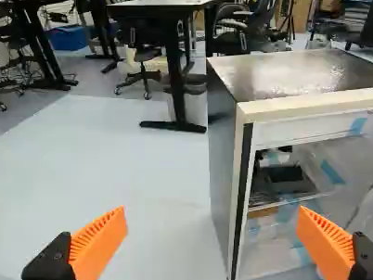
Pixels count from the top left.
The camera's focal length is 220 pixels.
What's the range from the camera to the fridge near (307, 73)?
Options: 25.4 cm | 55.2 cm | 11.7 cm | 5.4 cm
55.2 cm
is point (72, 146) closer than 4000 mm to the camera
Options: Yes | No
Yes
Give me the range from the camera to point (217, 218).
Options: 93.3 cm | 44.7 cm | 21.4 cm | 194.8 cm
93.3 cm
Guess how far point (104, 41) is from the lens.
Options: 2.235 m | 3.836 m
3.836 m
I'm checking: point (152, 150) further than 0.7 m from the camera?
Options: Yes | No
Yes
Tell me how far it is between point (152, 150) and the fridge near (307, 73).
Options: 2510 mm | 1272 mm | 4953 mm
1272 mm
